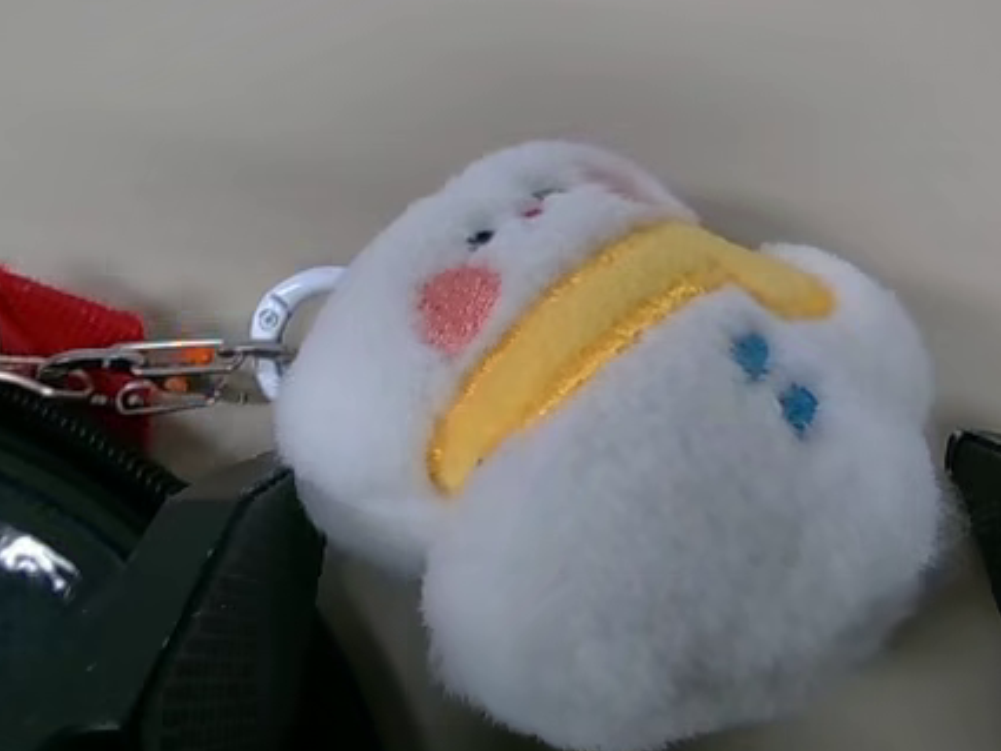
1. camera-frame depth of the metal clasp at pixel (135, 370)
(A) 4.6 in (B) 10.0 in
(A)
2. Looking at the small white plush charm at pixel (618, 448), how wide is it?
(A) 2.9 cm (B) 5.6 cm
(B)
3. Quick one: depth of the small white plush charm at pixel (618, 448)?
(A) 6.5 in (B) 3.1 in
(B)
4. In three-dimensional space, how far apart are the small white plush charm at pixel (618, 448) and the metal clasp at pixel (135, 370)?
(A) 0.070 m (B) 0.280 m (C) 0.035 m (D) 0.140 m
(A)
